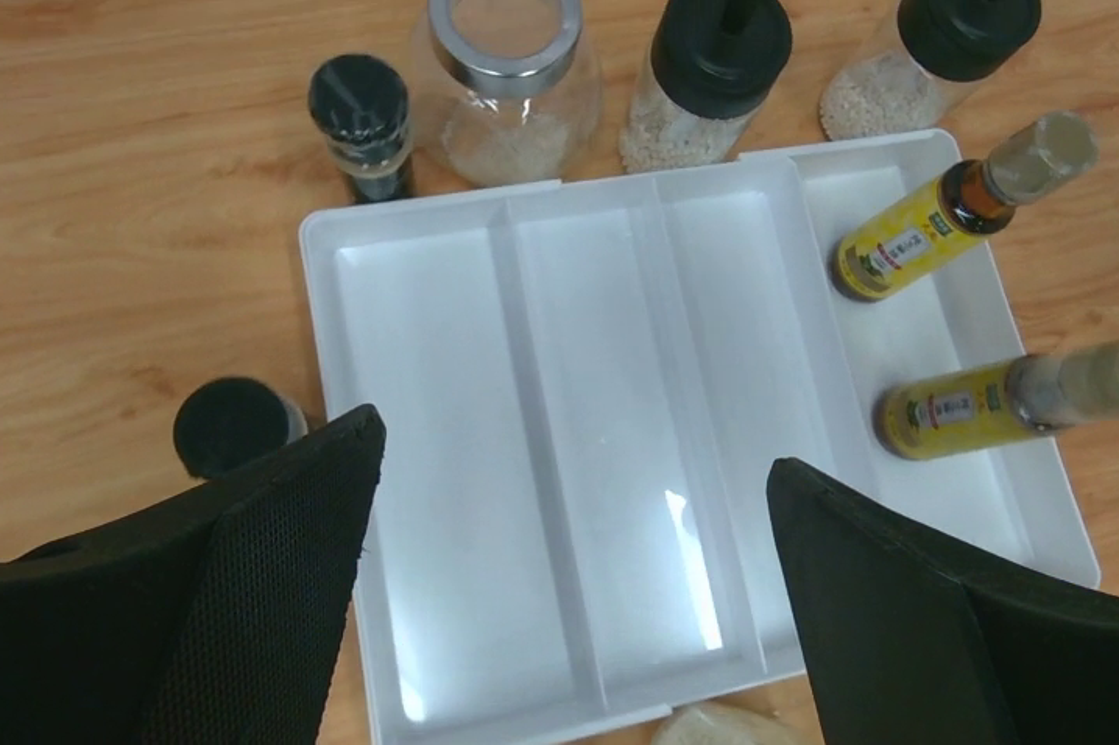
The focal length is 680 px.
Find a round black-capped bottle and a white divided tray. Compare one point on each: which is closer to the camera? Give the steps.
Round black-capped bottle: at (356, 91), depth: about 27.7 cm
White divided tray: at (603, 346), depth: about 37.7 cm
Compare the depths: 27.7 < 37.7
Closer to the camera: round black-capped bottle
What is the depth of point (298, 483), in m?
0.109
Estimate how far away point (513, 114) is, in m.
0.316
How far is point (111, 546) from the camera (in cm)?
7.6
